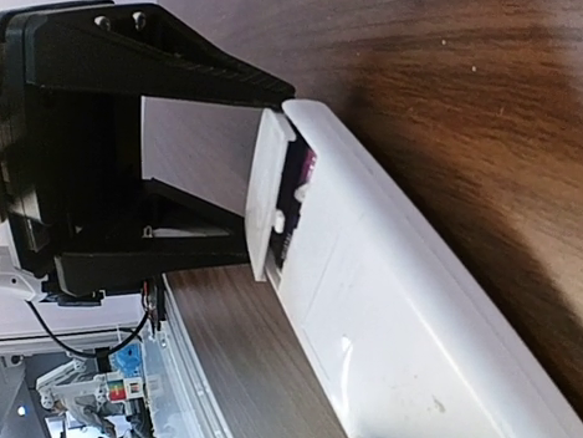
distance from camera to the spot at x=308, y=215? 10.4 centimetres.
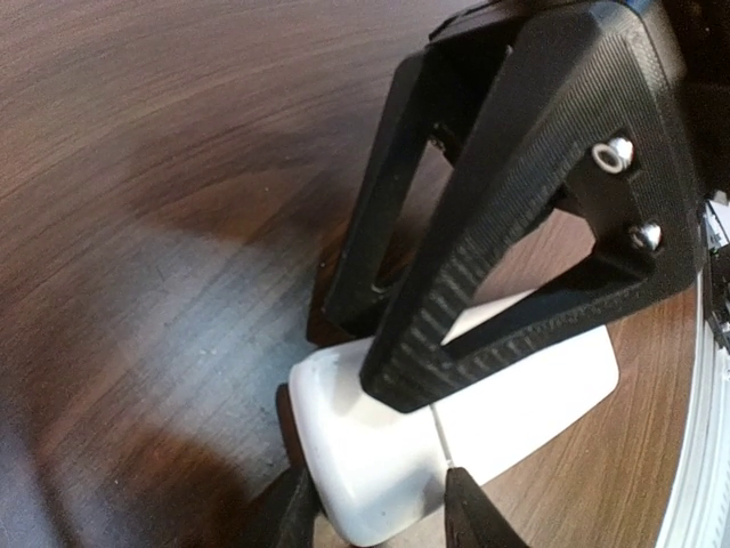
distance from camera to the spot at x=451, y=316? 6.7 centimetres.
